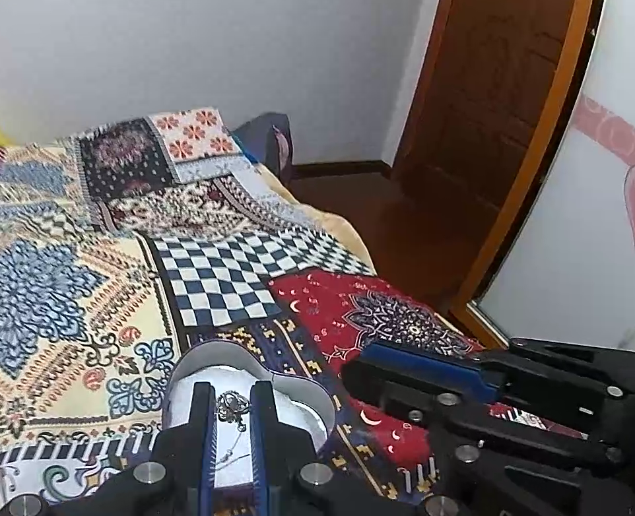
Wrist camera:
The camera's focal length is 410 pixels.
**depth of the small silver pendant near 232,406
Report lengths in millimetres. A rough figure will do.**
211

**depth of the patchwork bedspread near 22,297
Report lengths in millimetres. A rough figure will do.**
235

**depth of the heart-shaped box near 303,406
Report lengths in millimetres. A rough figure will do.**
230

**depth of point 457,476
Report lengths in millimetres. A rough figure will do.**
85

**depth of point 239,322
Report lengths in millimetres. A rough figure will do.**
301

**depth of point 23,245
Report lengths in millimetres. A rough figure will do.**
271

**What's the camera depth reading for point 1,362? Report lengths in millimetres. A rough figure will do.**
196

